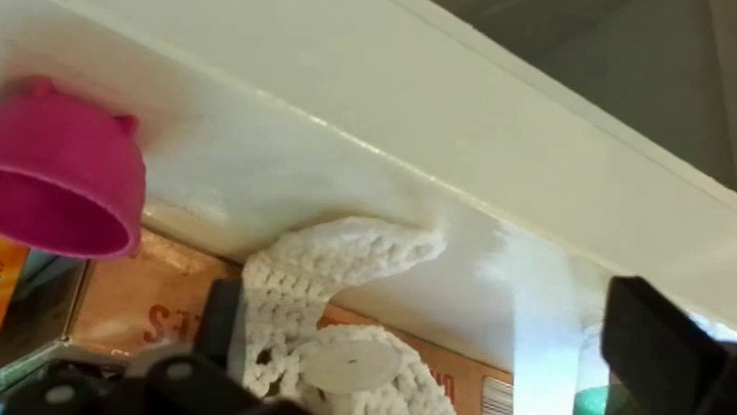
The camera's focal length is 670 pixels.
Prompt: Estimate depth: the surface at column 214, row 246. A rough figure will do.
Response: 11 in

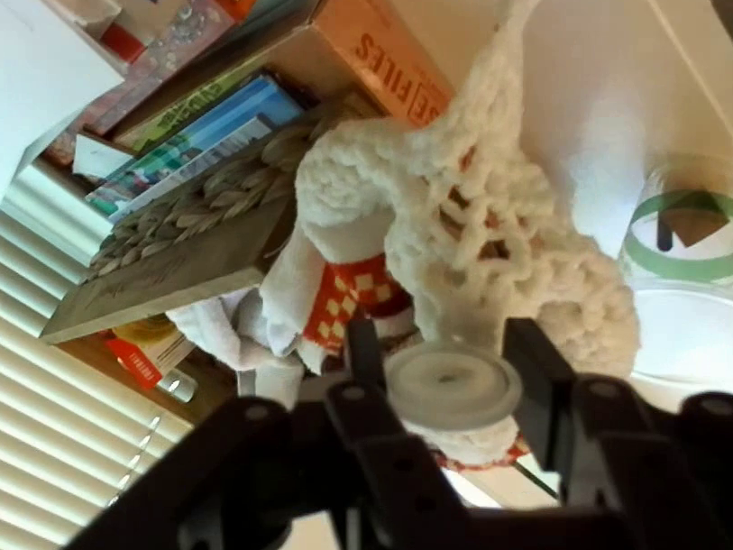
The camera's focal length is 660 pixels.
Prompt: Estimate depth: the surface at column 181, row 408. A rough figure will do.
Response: 22 in

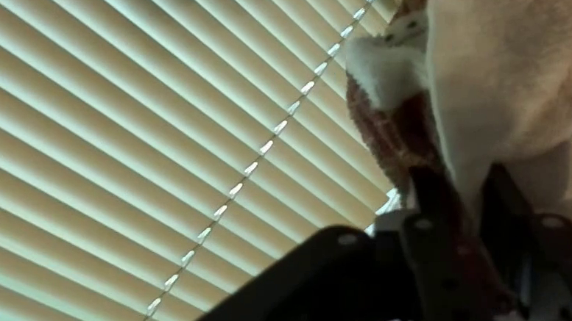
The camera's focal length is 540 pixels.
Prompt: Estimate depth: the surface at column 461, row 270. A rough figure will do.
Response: 4 in

